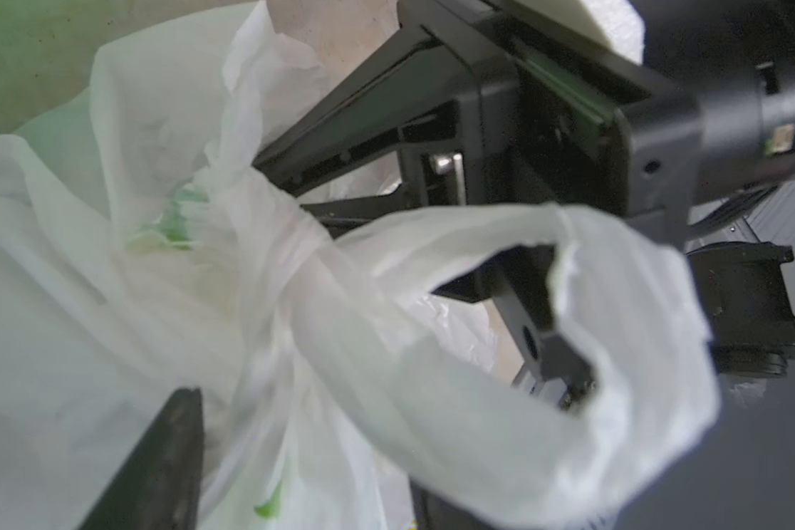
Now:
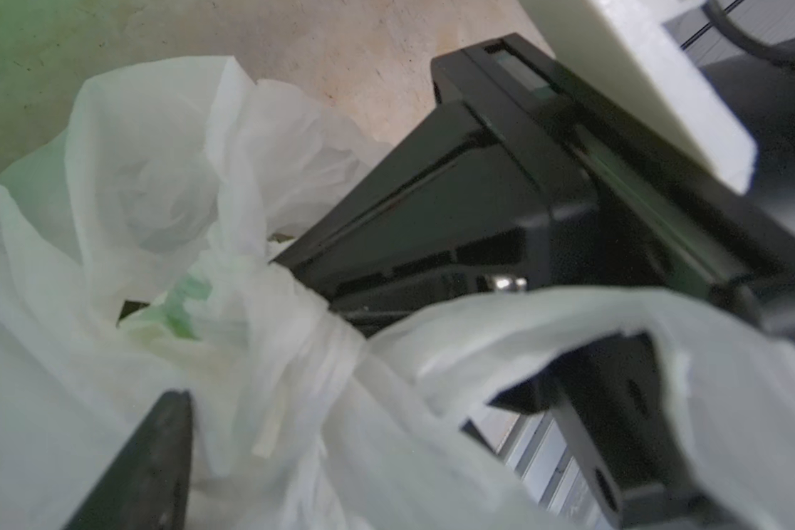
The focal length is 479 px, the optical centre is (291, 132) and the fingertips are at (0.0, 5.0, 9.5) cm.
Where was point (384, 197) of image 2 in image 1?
[347, 97]
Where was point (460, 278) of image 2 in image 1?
[407, 159]
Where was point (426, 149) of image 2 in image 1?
[385, 59]
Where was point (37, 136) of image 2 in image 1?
[45, 102]
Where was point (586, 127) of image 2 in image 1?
[521, 38]
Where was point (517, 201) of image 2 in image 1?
[453, 81]
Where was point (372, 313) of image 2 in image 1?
[340, 218]
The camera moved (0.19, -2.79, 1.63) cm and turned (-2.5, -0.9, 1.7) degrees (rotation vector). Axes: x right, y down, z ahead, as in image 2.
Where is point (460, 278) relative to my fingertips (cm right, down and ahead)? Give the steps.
Match in image 1: (407, 159)
Lens distortion: small
Without the rotation = (407, 159) rotated by (2.5, 0.9, -1.7) degrees = (415, 135)
Parallax in y = 135 − 278 = -143 px
Pixels from centre = 135 − 132 = 3 px
Depth = (focal length × move down − pixels from centre × move ahead) / parallax = (479 × (-2.79) − 3 × 1.63) / (-143) = (-1336.41 − 4.89) / (-143) = -1341.3 / (-143) = 9.4 cm
Right of the camera ≈ 3.3 cm
Down from the camera ≈ 2.7 cm
From the fingertips = (right, down, depth) − fingertips = (3.3, 2.7, 9.4) − (0.0, 5.0, 9.5) = (3.3, -2.3, -0.1) cm
Between the fingers? no
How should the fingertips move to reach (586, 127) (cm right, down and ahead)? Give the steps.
Match in image 1: (521, 38)
Lens distortion: small
Without the rotation = (521, 38) rotated by (2.5, 0.9, -1.7) degrees = (529, 8)
Parallax in y = 8 − 127 = -119 px
Pixels from centre = 8 − 132 = -124 px
Depth = (focal length × move down − pixels from centre × move ahead) / parallax = (479 × (-2.79) − (-124) × 1.63) / (-119) = (-1336.41 − (-202.12)) / (-119) = -1134.29 / (-119) = 9.5 cm
Right of the camera = (x − centre x) × depth / focal length = (586 − 291) × 9.5 / 479 = 5.9 cm
Down from the camera = (y − centre y) × depth / focal length = (127 − 132) × 9.5 / 479 = -0.1 cm
From the fingertips = (right, down, depth) − fingertips = (5.9, -0.1, 9.5) − (0.0, 5.0, 9.5) = (5.9, -5.1, 0.0) cm
Between the fingers? no
